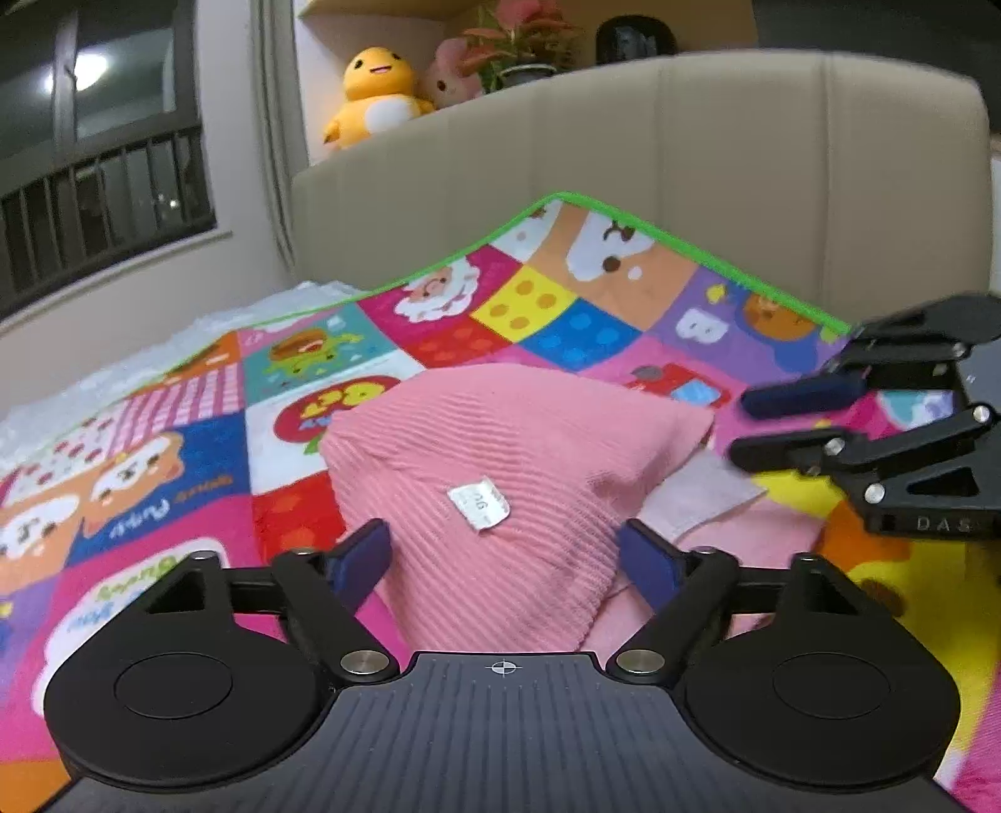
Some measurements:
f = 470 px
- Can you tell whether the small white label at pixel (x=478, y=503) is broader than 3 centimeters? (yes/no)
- no
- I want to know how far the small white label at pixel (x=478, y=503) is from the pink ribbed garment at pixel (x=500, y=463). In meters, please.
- about 0.02 meters
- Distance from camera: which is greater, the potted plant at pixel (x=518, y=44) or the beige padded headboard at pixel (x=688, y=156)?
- the potted plant
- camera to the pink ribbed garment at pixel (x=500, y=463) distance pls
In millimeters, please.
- about 170 millimeters
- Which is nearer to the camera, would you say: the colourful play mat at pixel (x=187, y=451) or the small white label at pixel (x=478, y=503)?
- the small white label
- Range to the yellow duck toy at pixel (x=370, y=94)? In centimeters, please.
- about 104 centimeters
